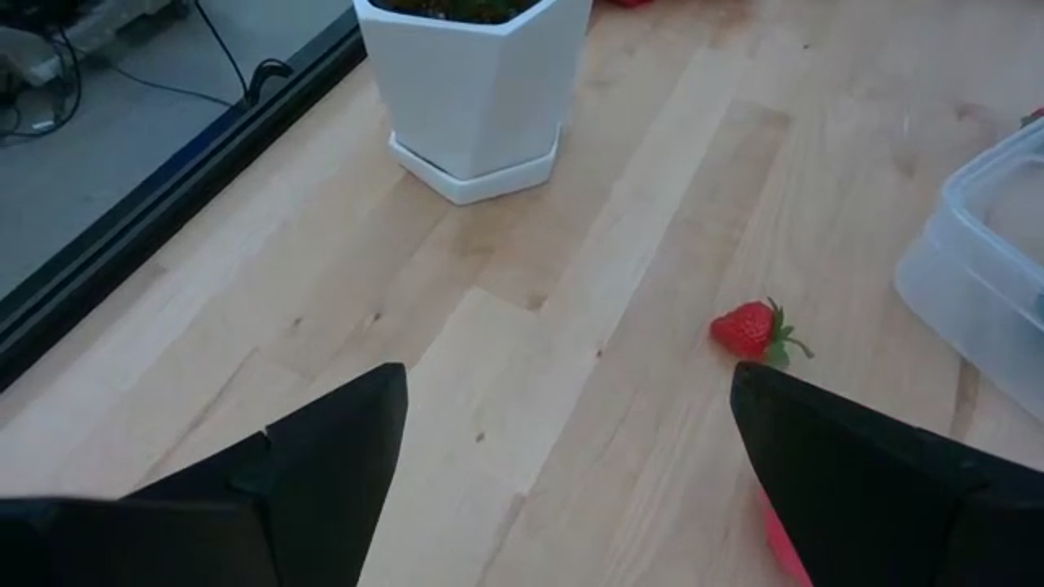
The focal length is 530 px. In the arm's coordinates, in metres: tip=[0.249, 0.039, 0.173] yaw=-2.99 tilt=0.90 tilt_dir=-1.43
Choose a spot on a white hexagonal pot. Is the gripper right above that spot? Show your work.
White hexagonal pot: pixel (473, 79)
Spot straight below the gripper: (544, 529)
Offset right in the image ~ -0.037 m
Offset up in the image ~ 0.206 m
Image right, in the arm's axes = (cos(yaw), sin(yaw)) = (cos(-2.99), sin(-2.99)) = (-0.989, -0.151)
Image up, in the arm's axes = (-sin(yaw), cos(yaw)) = (0.151, -0.989)
Move = offset right * image right + offset up * image up = -0.037 * (-0.989, -0.151) + 0.206 * (0.151, -0.989) = (0.068, -0.198) m
Goal = tip + move = (0.249, 0.039) + (0.068, -0.198) = (0.317, -0.159) m
Length of the move = sqrt(0.068**2 + (-0.198)**2) = 0.209 m
Lined up (within 0.02 m)? 0.209 >= 0.02, so no
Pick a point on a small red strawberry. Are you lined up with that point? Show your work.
Small red strawberry: pixel (752, 331)
Spot straight below the gripper: (544, 529)
Offset right in the image ~ 0.118 m
Offset up in the image ~ 0.099 m
Image right, in the arm's axes = (cos(yaw), sin(yaw)) = (cos(-2.99), sin(-2.99)) = (-0.989, -0.151)
Image up, in the arm's axes = (-sin(yaw), cos(yaw)) = (0.151, -0.989)
Move = offset right * image right + offset up * image up = 0.118 * (-0.989, -0.151) + 0.099 * (0.151, -0.989) = (-0.102, -0.116) m
Goal = tip + move = (0.249, 0.039) + (-0.102, -0.116) = (0.147, -0.077) m
Length of the move = sqrt((-0.102)**2 + (-0.116)**2) = 0.154 m
Lined up (within 0.02 m)? 0.154 >= 0.02, so no
